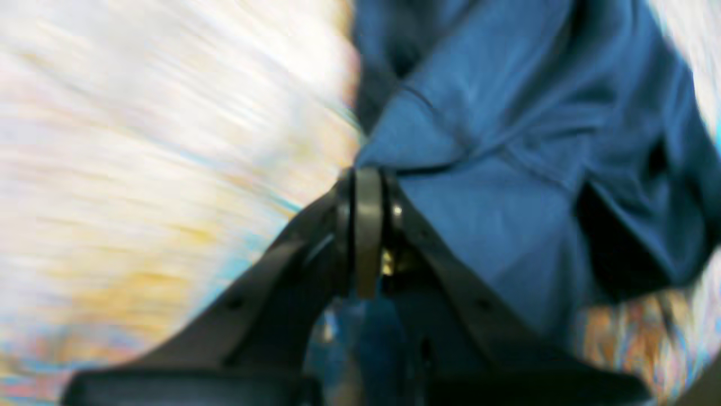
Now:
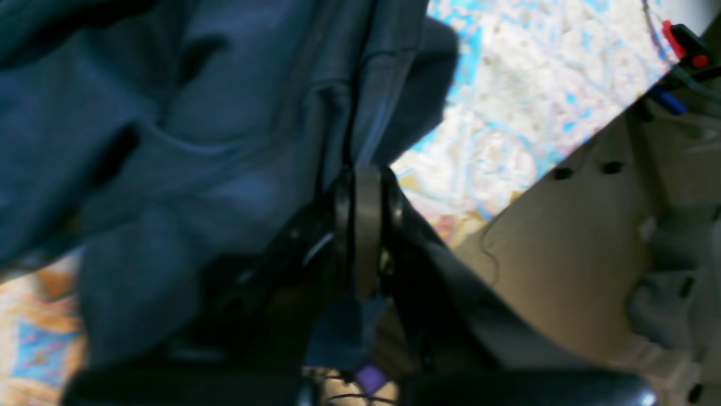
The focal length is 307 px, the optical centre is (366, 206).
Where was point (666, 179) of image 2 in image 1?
out of view
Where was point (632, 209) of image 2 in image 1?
out of view
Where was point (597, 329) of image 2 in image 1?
out of view
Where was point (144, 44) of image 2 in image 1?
hidden
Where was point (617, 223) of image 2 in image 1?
out of view
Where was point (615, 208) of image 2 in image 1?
out of view
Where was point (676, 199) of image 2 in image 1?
out of view
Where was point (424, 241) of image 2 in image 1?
on the gripper
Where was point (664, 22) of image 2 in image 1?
out of view
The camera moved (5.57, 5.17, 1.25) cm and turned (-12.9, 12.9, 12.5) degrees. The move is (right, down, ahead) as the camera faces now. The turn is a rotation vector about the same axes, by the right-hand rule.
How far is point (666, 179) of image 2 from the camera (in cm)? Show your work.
Same point in image 1: out of view, so can't triangulate
Depth by eye ~ 186.9 cm
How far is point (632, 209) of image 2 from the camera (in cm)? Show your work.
Same point in image 1: out of view, so can't triangulate
Depth by eye ~ 172.8 cm
